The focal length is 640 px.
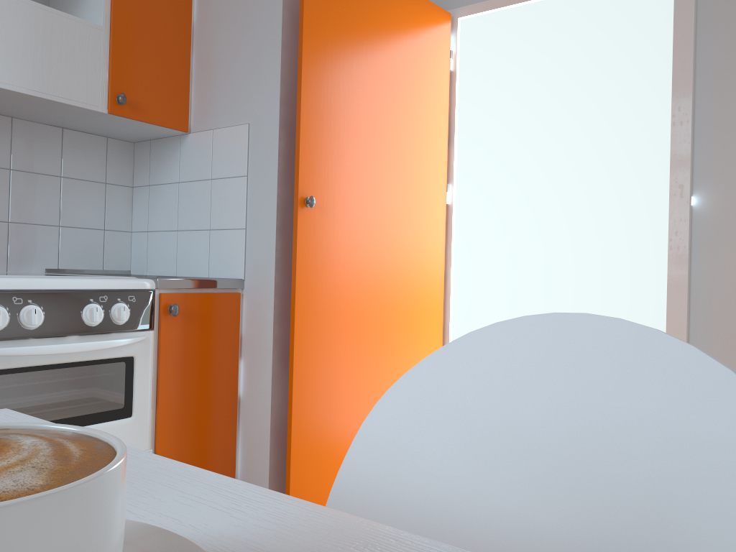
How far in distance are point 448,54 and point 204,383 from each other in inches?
67.2

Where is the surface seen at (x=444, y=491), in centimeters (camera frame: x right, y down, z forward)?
(7, 17, 49)

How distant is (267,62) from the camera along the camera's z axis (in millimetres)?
2203

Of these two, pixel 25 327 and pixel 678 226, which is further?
pixel 678 226

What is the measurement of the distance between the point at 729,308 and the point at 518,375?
2.04 metres

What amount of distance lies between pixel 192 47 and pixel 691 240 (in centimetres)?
196

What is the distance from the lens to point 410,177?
8.35ft

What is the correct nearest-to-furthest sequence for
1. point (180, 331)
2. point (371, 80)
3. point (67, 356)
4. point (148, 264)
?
point (67, 356) → point (180, 331) → point (371, 80) → point (148, 264)

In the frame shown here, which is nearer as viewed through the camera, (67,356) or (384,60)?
(67,356)

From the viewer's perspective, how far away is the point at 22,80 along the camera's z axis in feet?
6.34

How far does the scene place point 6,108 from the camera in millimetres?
2125

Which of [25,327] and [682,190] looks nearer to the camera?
[25,327]

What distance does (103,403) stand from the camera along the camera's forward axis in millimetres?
1815

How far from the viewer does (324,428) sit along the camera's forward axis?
219cm

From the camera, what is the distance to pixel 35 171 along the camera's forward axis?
91.3 inches

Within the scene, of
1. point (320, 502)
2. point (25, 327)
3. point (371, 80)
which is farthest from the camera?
point (371, 80)

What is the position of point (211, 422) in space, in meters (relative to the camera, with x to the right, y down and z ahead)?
(-0.46, 0.51, 2.14)

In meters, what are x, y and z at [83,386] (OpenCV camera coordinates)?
(-0.73, 0.33, 1.77)

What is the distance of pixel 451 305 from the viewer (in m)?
2.76

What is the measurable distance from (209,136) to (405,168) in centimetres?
76

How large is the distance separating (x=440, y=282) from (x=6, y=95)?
5.69 feet

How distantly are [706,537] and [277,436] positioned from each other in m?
1.96

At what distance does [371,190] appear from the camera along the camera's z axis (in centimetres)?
236
